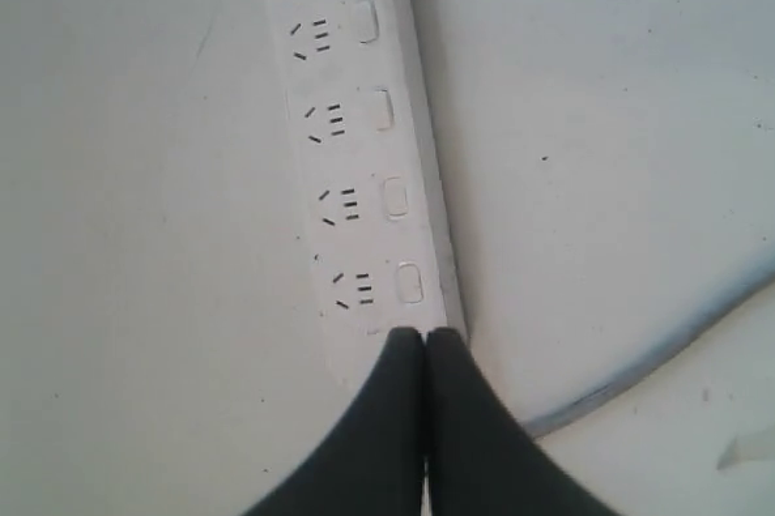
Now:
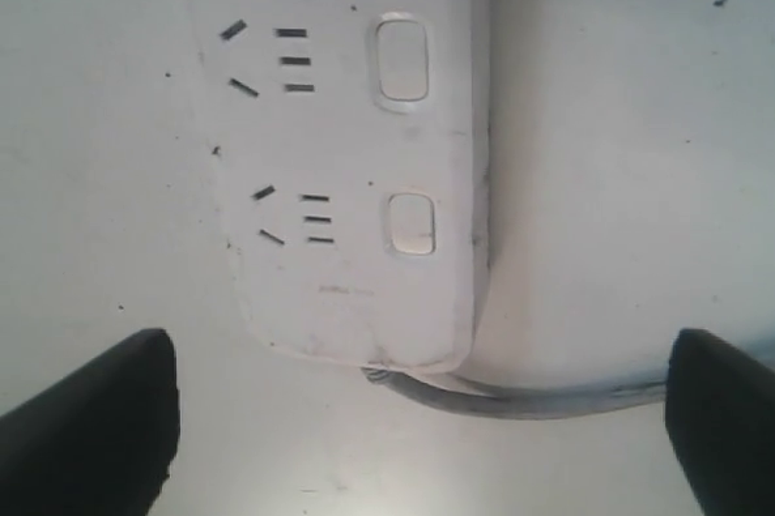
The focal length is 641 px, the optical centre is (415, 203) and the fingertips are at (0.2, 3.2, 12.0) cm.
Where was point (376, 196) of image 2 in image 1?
[391, 269]
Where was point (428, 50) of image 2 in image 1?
[405, 189]
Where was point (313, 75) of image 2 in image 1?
[358, 209]
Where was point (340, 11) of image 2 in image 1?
[367, 177]
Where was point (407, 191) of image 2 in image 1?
[405, 263]
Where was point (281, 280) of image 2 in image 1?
[347, 332]
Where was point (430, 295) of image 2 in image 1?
[424, 328]
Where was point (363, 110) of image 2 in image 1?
[381, 223]
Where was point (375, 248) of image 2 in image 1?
[393, 302]
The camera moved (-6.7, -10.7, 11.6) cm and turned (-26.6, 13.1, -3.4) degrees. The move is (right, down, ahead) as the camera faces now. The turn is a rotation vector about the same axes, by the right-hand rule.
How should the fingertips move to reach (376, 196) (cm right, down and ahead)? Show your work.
Same point in image 1: (391, 269)
Lens distortion: small
Without the rotation = (391, 269) rotated by (26.6, -13.1, 3.4) degrees = (236, -51)
Disparity in y = -51 − 196 = -247 px
Pixels from centre = -51 − 203 = -254 px
Depth = (focal length × move down − pixels from centre × move ahead) ÷ disparity = (641 × (-10.7) − (-254) × 11.6) ÷ (-247) = (-6858.7 − (-2946.4)) ÷ (-247) = -3912.3 ÷ (-247) = 15.8 cm
Right of the camera = (x − centre x) × depth ÷ focal length = (376 − 415) × 15.8 ÷ 641 = -1.0 cm
Down from the camera = (y − centre y) × depth ÷ focal length = (196 − 203) × 15.8 ÷ 641 = -0.2 cm
From the fingertips = (right, down, depth) − fingertips = (-1.0, -0.2, 15.8) − (0.2, 3.2, 12.0) = (-1.2, -3.4, 3.8) cm
Between the fingers? no
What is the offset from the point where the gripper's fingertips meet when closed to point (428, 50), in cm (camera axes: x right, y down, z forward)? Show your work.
Same point in image 1: (405, 189)
Lens distortion: small
Without the rotation = (405, 189) rotated by (26.6, -13.1, 3.4) degrees = (252, -149)
Disparity in y = -149 − 50 = -199 px
Pixels from centre = -149 − 203 = -352 px
Depth = (focal length × move down − pixels from centre × move ahead) ÷ disparity = (641 × (-10.7) − (-352) × 11.6) ÷ (-199) = (-6858.7 − (-4083.2)) ÷ (-199) = -2775.5 ÷ (-199) = 13.9 cm
Right of the camera = (x − centre x) × depth ÷ focal length = (428 − 415) × 13.9 ÷ 641 = 0.3 cm
Down from the camera = (y − centre y) × depth ÷ focal length = (50 − 203) × 13.9 ÷ 641 = -3.3 cm
From the fingertips = (right, down, depth) − fingertips = (0.3, -3.3, 13.9) − (0.2, 3.2, 12.0) = (0.1, -6.5, 1.9) cm
Between the fingers? no
